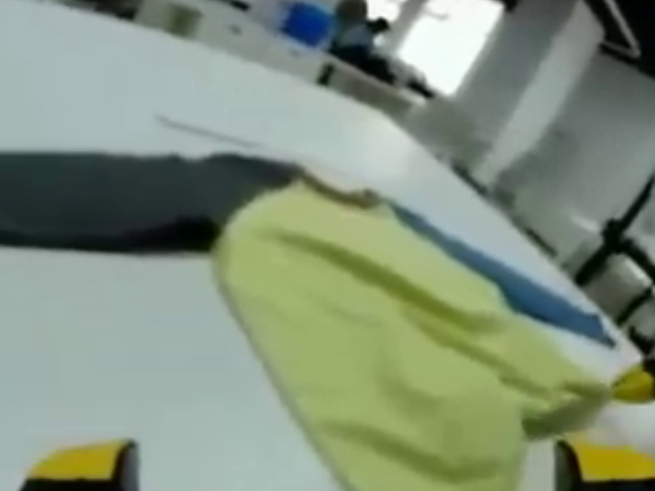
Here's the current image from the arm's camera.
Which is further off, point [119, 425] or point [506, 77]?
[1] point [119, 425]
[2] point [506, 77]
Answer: [2] point [506, 77]
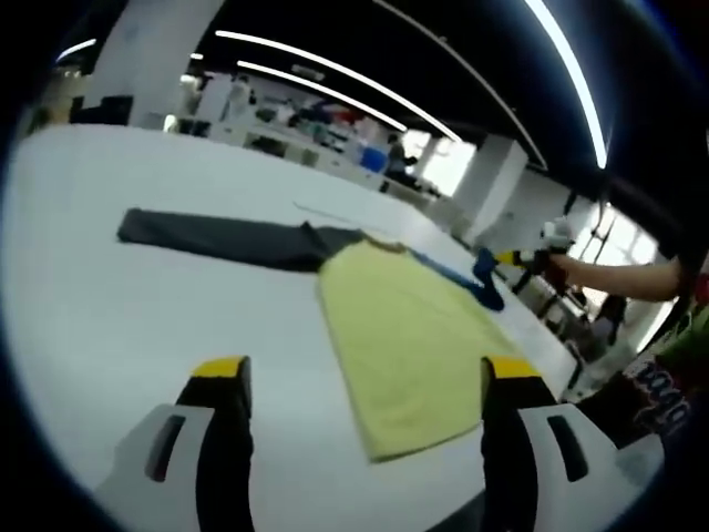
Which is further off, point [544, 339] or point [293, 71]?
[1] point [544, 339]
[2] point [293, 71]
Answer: [2] point [293, 71]
